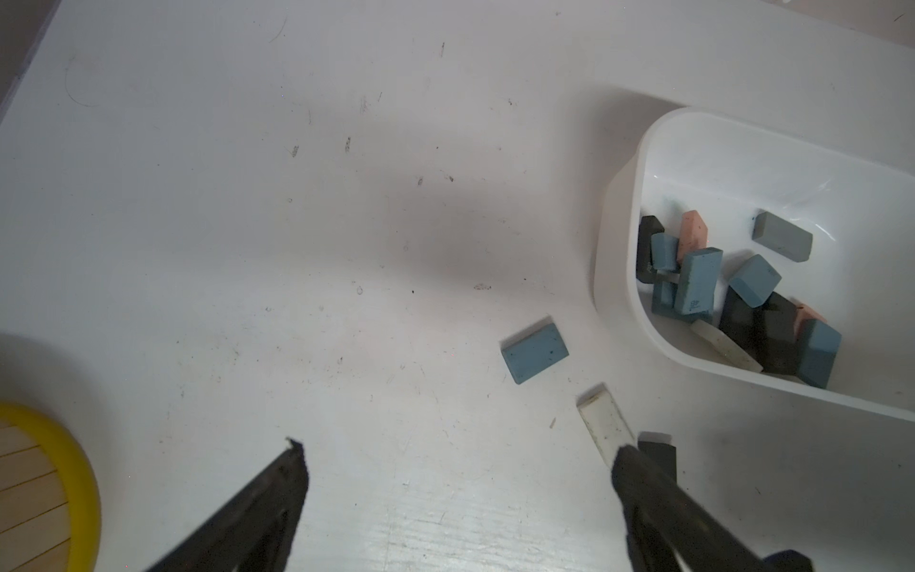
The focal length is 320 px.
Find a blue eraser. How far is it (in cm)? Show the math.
Position in the image: (532, 354)
Opposite edges: (508, 367), (562, 338)
Apparent size = sqrt((562 - 508)**2 + (367 - 338)**2) = 61 px
Real size ~ 4.5 cm
Depth = focal length * real size / apparent size = 320 * 4.5 / 61 = 23.6 cm
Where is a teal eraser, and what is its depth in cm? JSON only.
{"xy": [754, 280], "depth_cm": 24.9}
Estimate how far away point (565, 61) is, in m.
0.290
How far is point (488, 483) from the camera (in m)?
0.224
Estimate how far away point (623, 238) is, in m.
0.203
